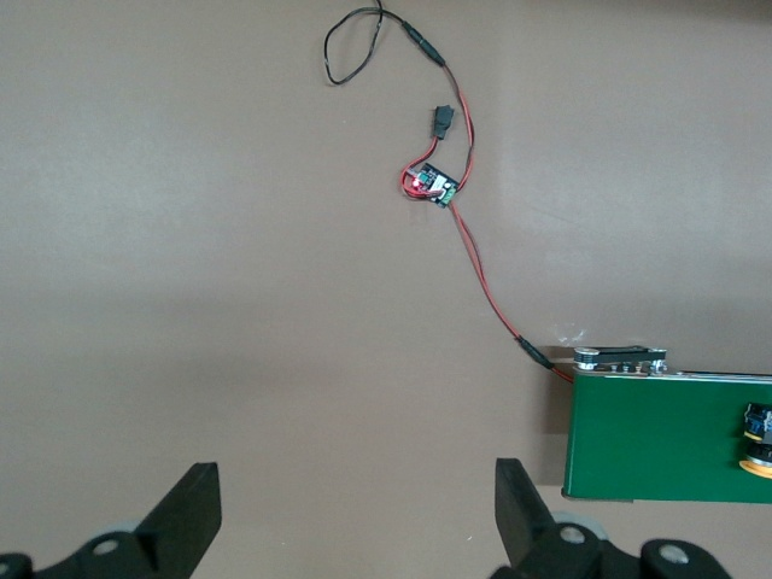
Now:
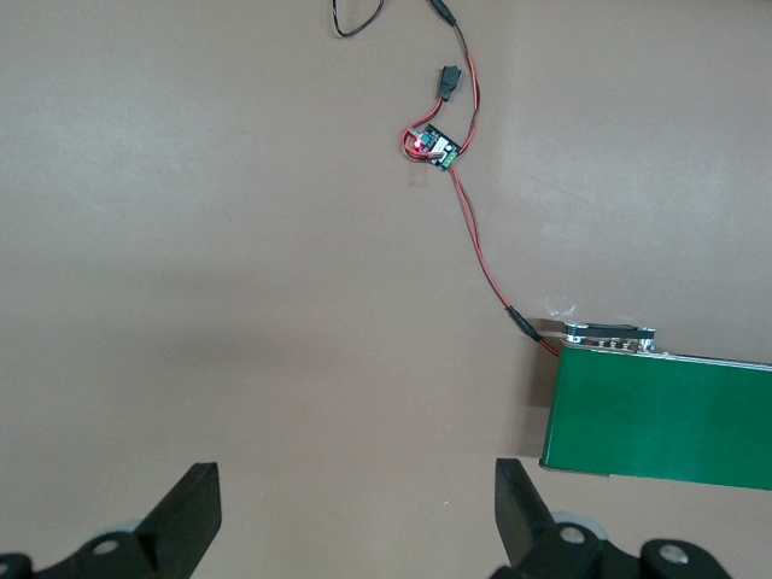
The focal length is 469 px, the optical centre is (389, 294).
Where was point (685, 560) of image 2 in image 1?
on the gripper
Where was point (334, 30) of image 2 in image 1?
[327, 79]
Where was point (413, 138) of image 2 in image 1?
[411, 177]
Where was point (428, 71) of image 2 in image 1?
[422, 112]
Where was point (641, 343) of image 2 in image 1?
[653, 364]
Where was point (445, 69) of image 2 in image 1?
[438, 109]
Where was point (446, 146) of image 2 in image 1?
[445, 183]
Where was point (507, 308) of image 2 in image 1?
[516, 338]
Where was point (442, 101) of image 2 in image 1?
[437, 140]
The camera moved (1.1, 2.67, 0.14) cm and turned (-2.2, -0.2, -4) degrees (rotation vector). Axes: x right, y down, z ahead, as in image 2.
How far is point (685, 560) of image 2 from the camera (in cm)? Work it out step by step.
Same point in image 1: it moves with the camera, so can't triangulate
Depth by eye ≈ 9.3 cm
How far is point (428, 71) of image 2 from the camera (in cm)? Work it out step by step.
Same point in image 1: (422, 112)
Lens distortion: small
With the camera's turn undone = (422, 112) rotated by (2.2, 0.2, 4) degrees = (438, 94)
Disparity in y = 94 − 71 = 23 px
Pixels from centre = 94 − 294 = -200 px
Depth = (focal length × move down − pixels from centre × move ahead) ÷ disparity = (469 × 2.67 − (-200) × 0.14) ÷ 23 = (1252.23 − (-28)) ÷ 23 = 1280.23 ÷ 23 = 55.7 cm
